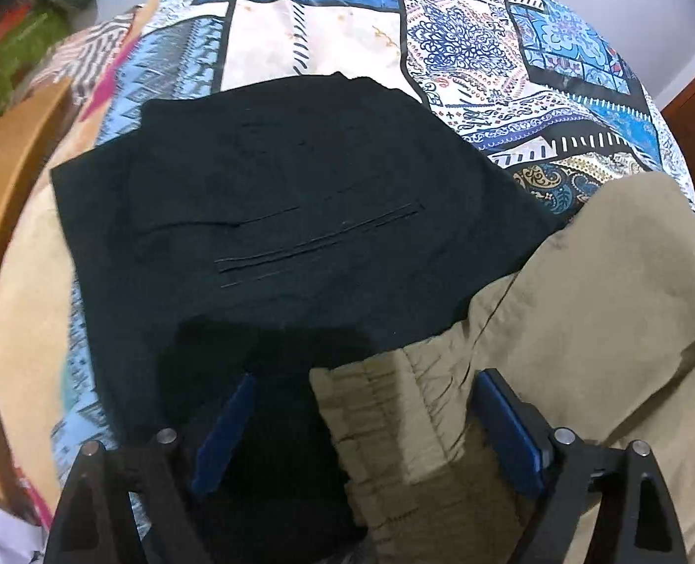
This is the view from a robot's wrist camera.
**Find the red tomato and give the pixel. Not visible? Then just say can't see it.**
can't see it

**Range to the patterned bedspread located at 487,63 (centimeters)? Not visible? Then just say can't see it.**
Somewhere near 23.8 cm.

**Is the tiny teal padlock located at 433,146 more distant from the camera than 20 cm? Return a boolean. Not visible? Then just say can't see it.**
can't see it

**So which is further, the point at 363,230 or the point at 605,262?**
The point at 363,230, I'd say.

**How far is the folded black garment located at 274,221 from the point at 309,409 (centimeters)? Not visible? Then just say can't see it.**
That's roughly 8.5 cm.

